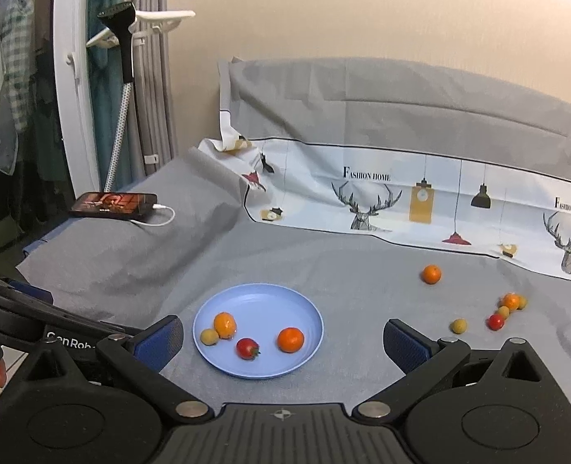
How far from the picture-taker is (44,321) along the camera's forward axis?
11.2cm

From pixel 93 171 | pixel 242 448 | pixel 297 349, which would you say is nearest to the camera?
pixel 242 448

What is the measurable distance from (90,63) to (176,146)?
0.50 metres

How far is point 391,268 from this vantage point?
0.60m

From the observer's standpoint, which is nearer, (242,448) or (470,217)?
(242,448)

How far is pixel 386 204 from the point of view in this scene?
77.7 cm

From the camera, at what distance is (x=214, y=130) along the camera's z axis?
1092 millimetres

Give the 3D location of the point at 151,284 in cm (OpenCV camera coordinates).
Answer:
(-22.3, 8.6, 47.5)

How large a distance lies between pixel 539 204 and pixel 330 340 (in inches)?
26.12

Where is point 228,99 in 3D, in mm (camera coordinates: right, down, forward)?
(-145, -339, 733)

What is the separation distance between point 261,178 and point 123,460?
2.589ft

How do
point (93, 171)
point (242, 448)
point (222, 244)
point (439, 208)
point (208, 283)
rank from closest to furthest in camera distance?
point (242, 448), point (208, 283), point (222, 244), point (439, 208), point (93, 171)

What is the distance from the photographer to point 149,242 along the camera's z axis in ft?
1.53

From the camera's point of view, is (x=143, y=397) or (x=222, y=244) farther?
(x=222, y=244)

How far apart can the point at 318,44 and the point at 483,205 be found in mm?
678

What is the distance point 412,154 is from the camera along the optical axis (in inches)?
28.14

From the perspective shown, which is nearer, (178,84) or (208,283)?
(208,283)

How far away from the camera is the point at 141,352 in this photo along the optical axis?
3.44 inches

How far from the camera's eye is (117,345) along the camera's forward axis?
79mm

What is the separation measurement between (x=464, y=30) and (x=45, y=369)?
41.89 inches

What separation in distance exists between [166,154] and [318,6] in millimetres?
767

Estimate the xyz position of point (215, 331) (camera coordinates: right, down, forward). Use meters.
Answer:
(-0.104, 0.146, 0.433)

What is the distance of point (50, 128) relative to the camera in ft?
4.29
